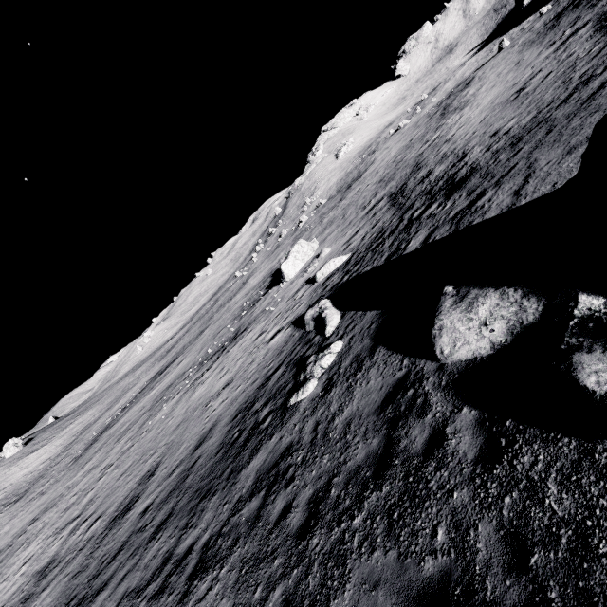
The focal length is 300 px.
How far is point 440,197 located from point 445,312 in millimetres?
12137

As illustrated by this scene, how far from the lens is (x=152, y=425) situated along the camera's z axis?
83.3 feet

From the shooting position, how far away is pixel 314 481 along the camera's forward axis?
7.24 metres

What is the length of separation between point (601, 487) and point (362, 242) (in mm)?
20267

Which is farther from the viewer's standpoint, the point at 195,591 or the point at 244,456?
the point at 244,456

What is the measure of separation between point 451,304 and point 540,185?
5818 millimetres

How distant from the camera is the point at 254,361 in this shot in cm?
1936

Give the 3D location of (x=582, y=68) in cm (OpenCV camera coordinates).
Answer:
(1519, -1276, 1650)

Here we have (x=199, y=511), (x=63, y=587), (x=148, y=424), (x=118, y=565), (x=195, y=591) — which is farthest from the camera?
(x=148, y=424)

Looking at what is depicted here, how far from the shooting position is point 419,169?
91.8 feet

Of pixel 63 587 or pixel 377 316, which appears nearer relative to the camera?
pixel 377 316

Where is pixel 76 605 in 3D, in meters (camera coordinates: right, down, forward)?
(-8.81, 11.72, 11.77)

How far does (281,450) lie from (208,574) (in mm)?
3280

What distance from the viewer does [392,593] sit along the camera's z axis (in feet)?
13.8

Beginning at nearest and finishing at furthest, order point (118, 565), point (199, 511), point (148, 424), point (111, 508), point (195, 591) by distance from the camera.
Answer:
1. point (195, 591)
2. point (199, 511)
3. point (118, 565)
4. point (111, 508)
5. point (148, 424)

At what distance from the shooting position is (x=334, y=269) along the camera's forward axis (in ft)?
73.7

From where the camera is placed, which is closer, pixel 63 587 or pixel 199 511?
pixel 199 511

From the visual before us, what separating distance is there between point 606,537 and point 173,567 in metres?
10.5

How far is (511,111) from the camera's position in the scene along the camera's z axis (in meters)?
20.5

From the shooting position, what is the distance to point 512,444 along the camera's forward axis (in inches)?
175

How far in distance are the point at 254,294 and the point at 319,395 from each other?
1293 inches

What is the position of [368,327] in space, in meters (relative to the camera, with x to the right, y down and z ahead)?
(2.37, 0.88, 11.09)

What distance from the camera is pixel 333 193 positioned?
6950 centimetres
